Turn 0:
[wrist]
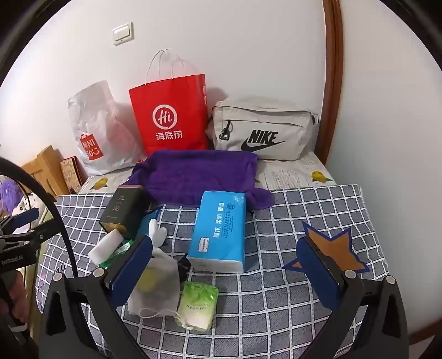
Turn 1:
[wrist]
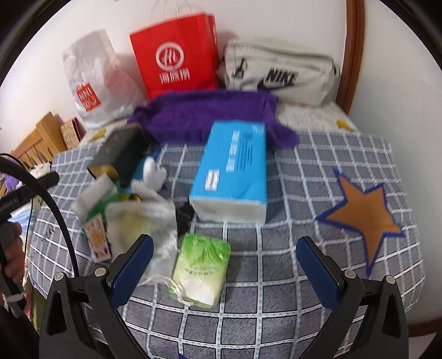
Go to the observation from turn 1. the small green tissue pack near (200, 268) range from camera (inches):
6.5
